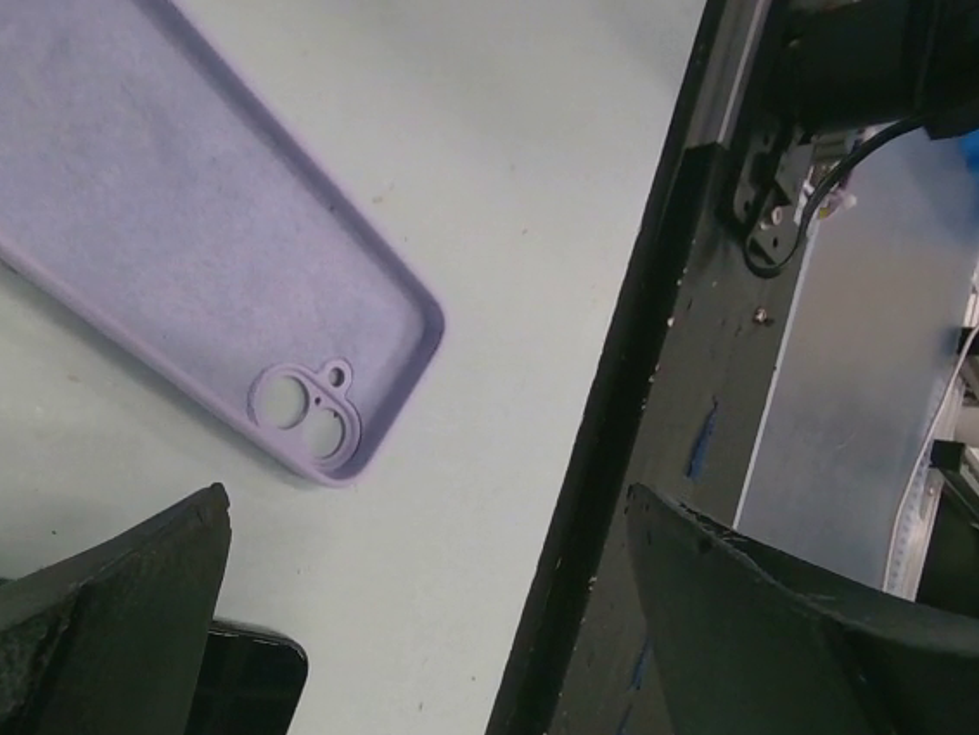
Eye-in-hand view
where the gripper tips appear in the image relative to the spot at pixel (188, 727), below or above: above
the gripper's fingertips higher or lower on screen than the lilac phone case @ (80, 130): lower
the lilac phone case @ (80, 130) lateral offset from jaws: 84 mm left
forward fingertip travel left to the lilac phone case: 76 mm
